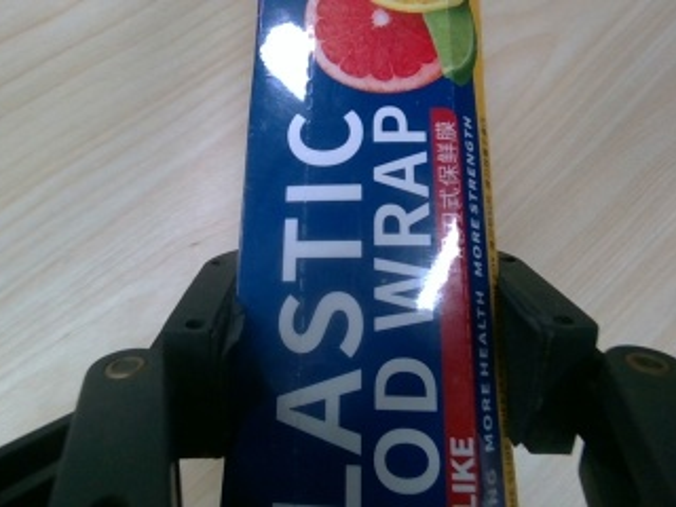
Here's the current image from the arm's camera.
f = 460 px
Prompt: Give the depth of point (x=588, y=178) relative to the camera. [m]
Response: Roughly 0.210 meters

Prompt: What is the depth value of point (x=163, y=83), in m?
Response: Roughly 0.176 meters

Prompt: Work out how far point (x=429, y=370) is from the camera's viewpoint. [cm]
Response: Roughly 7.8 centimeters

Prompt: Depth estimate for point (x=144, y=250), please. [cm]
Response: Roughly 16.9 centimeters

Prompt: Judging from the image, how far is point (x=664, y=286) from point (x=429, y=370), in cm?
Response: Roughly 18.7 centimeters

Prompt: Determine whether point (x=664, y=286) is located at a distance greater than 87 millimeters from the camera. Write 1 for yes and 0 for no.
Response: 1

